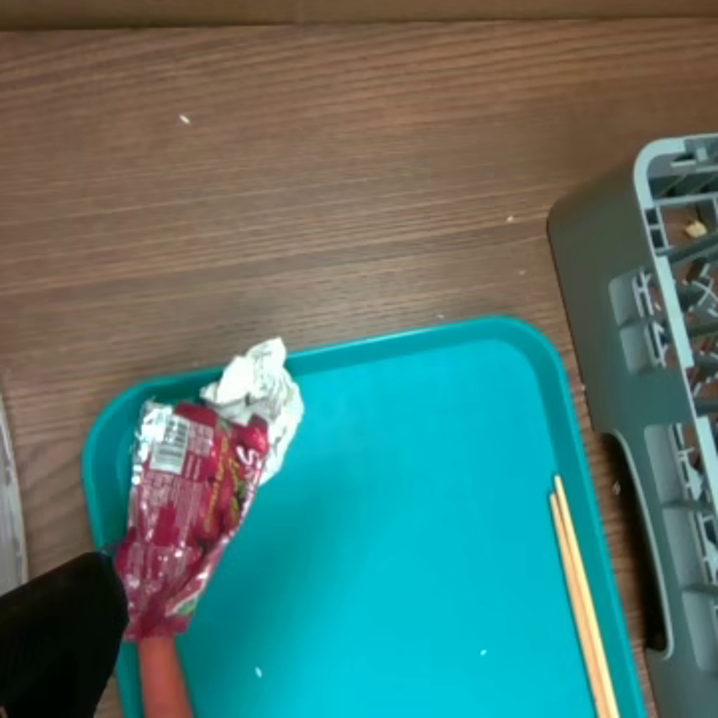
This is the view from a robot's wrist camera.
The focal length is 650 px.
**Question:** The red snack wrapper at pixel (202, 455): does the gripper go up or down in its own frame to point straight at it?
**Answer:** Shift down.

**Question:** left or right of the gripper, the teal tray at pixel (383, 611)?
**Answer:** Should be left.

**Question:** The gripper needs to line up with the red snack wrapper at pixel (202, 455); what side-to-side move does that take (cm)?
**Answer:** Something like 12.8 cm to the left.

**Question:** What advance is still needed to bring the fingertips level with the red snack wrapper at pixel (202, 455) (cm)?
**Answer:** Roughly 22.7 cm.

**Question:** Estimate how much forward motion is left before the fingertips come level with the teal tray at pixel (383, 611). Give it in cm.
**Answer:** Roughly 22.4 cm.

